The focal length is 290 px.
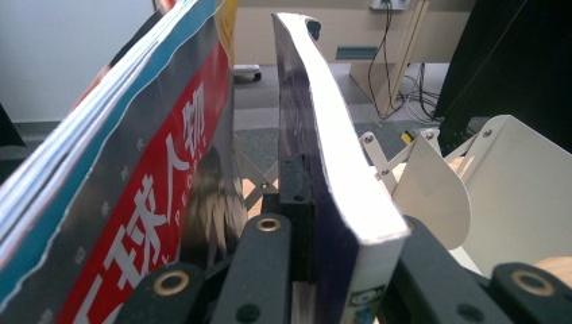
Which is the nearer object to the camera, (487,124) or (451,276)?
(451,276)

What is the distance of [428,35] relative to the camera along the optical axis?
148.6cm

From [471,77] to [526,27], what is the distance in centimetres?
24.8

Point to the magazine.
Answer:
[135,203]

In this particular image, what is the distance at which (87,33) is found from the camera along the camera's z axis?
1.166 meters

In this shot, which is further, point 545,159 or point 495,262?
point 495,262

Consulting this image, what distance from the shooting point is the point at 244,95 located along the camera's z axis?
5.975 feet

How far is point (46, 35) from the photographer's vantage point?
1.148 m

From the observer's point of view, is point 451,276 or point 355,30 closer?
point 451,276

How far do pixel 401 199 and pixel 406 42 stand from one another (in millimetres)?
1392

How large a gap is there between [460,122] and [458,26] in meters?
0.492

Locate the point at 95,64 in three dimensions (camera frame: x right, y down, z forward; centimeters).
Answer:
(-82.7, -42.2, 125.3)

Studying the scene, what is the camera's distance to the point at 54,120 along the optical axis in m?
1.399

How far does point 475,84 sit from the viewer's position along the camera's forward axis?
129.9cm

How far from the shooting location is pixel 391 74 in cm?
163.7

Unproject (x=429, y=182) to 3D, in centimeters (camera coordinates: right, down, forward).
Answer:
(14.1, 2.1, 28.8)

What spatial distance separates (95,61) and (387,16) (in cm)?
132.8

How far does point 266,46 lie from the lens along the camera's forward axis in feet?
4.478

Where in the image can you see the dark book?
(324, 203)
